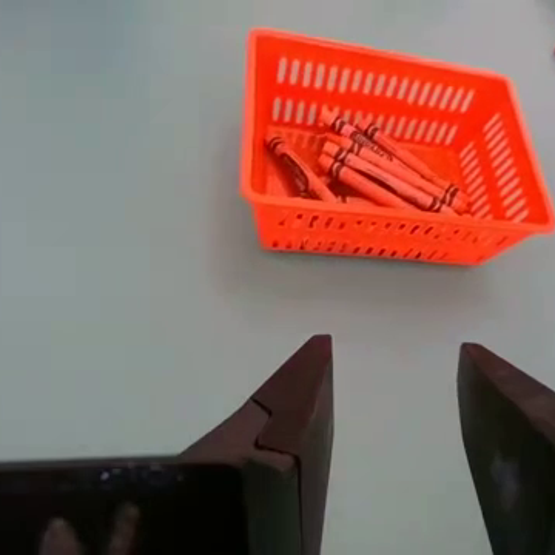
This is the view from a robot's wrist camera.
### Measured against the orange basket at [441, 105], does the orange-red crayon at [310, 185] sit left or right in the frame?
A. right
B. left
B

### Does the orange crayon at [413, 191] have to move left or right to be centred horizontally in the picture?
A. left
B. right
A

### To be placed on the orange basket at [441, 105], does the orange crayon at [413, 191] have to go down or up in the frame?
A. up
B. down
A

